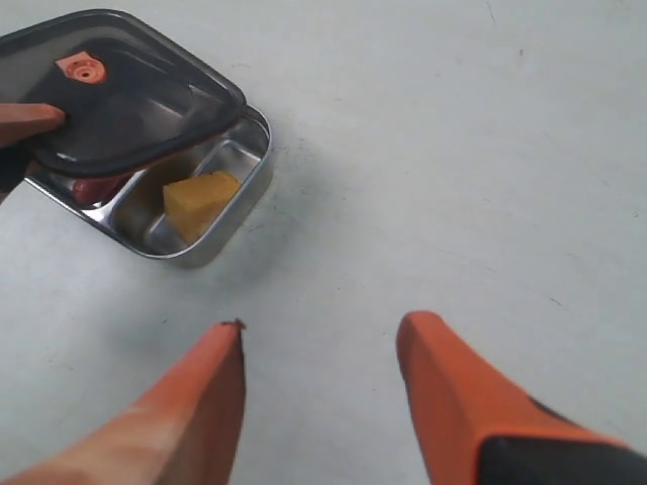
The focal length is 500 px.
[INFO] proximity winner the lid at pixel (122,97) vs the lunch box at pixel (238,197): The lid.
[INFO] the cheese at pixel (198,199) ↔ the lunch box at pixel (238,197) distance: 2 inches.
[INFO] 3D distance between the spot at pixel (482,216) and the spot at pixel (153,147): 11 inches.
[INFO] direct distance the lid at pixel (122,97)–the spot at pixel (455,377): 11 inches.
[INFO] which nearer the spot at pixel (459,352) vs the spot at pixel (482,216): The spot at pixel (459,352).
[INFO] camera-nearest of the spot at pixel (261,354) and the spot at pixel (153,147): The spot at pixel (153,147).
[INFO] distance from camera to the cheese at pixel (198,199): 16 inches.
